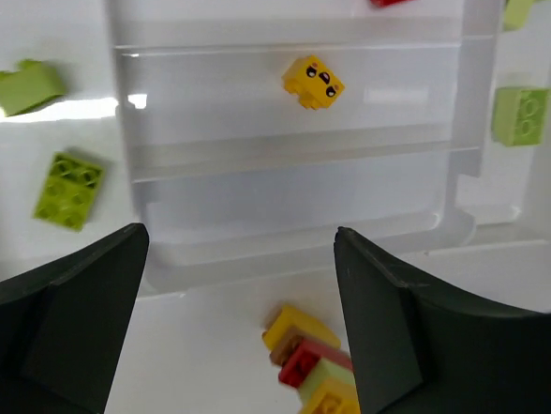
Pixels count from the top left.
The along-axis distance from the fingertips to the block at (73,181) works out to 7.4 centimetres.
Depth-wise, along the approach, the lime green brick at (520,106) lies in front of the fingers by 16.3 centimetres.
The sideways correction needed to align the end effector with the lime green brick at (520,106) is 22.5 centimetres right.
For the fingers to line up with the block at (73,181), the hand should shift 11.0 centimetres left.
